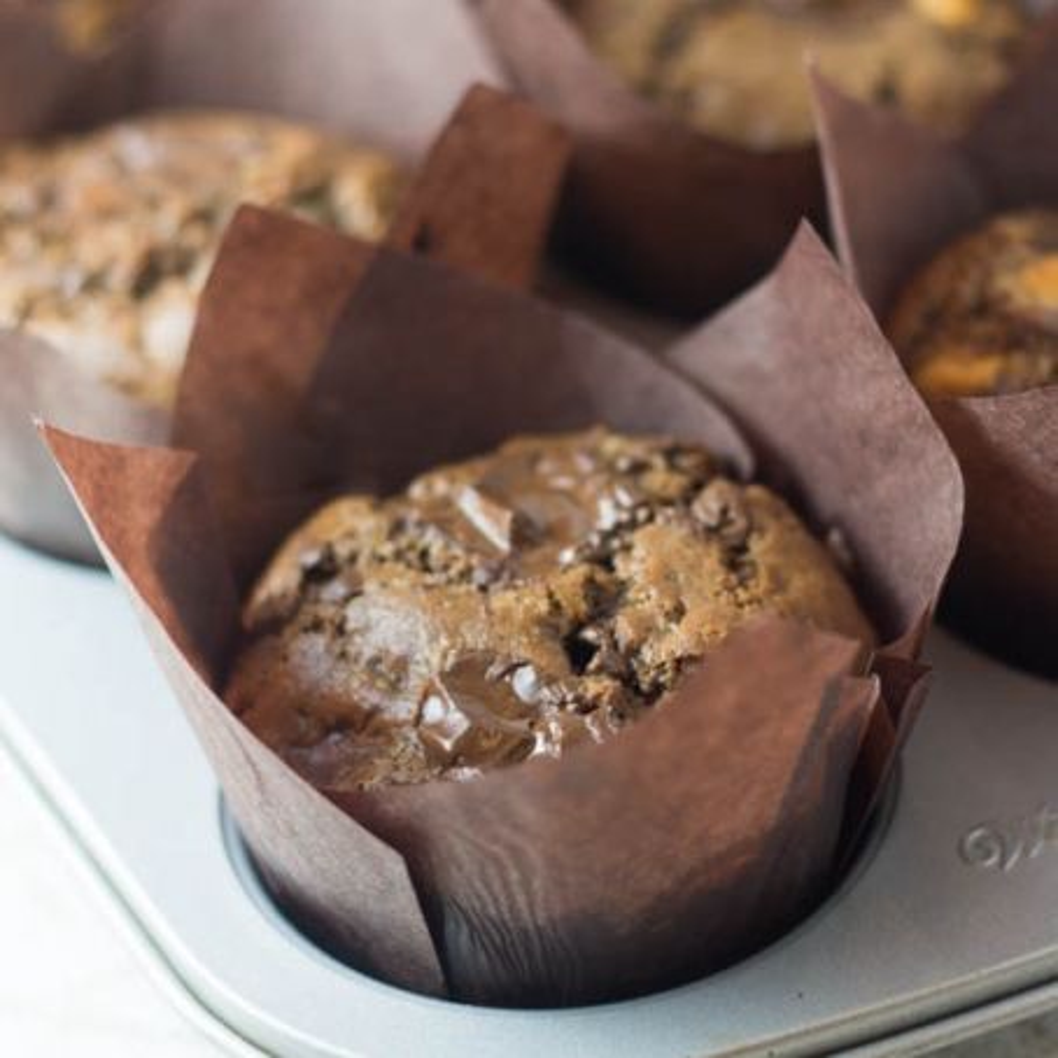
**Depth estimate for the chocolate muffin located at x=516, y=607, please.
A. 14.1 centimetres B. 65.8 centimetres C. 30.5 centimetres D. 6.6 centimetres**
C

